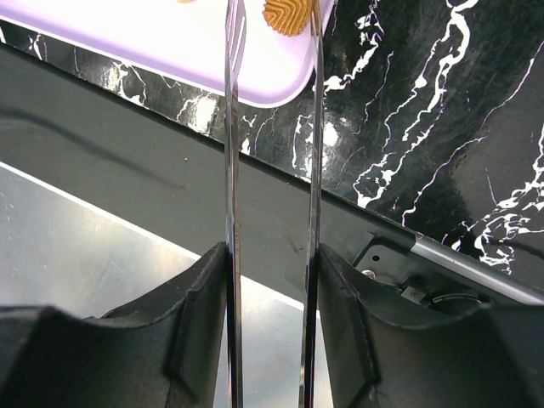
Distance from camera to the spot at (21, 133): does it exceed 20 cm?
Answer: Yes
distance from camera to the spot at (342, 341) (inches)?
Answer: 3.6 in
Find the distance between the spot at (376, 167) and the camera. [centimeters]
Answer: 25.5 cm
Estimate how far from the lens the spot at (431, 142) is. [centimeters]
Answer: 23.6 cm
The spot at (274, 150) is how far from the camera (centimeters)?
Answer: 26.9 cm
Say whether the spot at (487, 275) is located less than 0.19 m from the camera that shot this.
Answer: No
